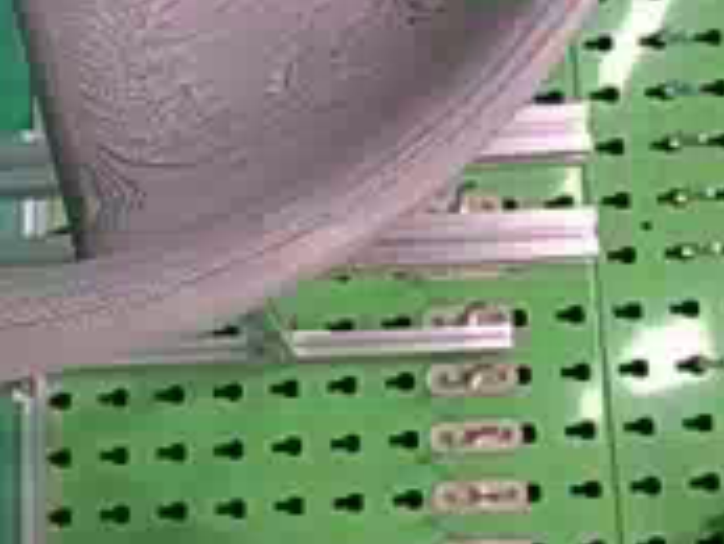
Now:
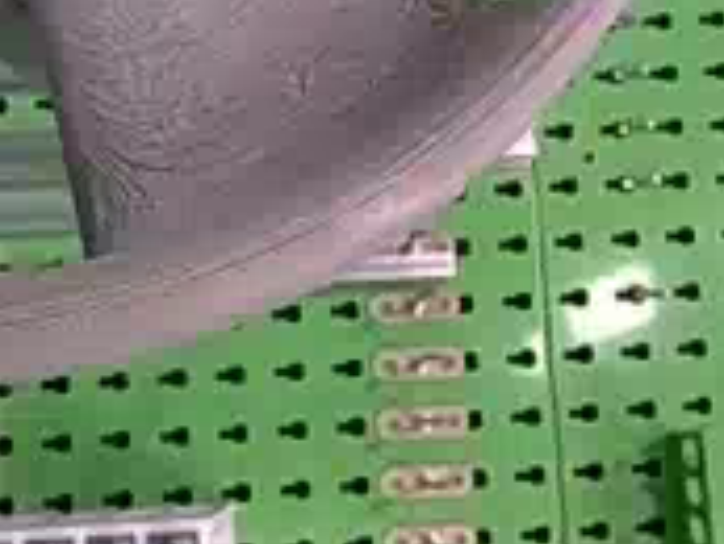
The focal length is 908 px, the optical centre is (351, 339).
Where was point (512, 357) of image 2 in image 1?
[571, 429]
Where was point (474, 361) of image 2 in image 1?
[532, 433]
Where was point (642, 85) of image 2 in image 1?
[699, 153]
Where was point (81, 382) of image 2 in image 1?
[138, 453]
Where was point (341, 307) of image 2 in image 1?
[396, 378]
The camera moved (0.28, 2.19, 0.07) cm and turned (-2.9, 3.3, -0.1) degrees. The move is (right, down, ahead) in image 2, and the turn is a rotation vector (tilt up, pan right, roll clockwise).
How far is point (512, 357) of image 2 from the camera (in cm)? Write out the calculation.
Match in image 1: (571, 429)
Lens distortion: small
Without the rotation = (571, 429) rotated by (2.9, -3.3, 0.1) degrees = (516, 382)
Disparity in y = 382 − 357 = 25 px
Pixels from centre = 382 − 339 = 43 px
Depth = (focal length × move down − pixels from centre × move ahead) / disparity = (908 × 2.19 − 43 × 0.07) / 25 = (1988.52 − 3.01) / 25 = 1985.51 / 25 = 79.4 cm
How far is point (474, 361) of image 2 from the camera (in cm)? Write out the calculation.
Match in image 1: (532, 433)
Lens distortion: small
Without the rotation = (532, 433) rotated by (2.9, -3.3, 0.1) degrees = (477, 386)
Disparity in y = 386 − 361 = 25 px
Pixels from centre = 386 − 339 = 47 px
Depth = (focal length × move down − pixels from centre × move ahead) / disparity = (908 × 2.19 − 47 × 0.07) / 25 = (1988.52 − 3.29) / 25 = 1985.23 / 25 = 79.4 cm
